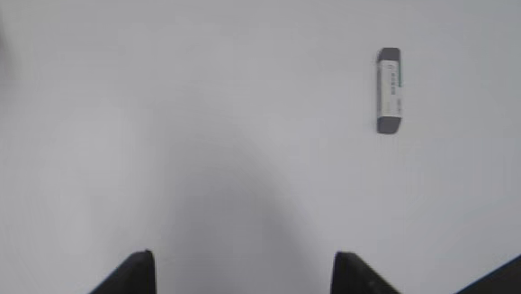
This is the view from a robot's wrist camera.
Q1. How long is it, the eraser? Roughly is fine.
A1. around 65 mm

Q2. Could a parallel gripper set to 36 mm close around the eraser?
A2. yes

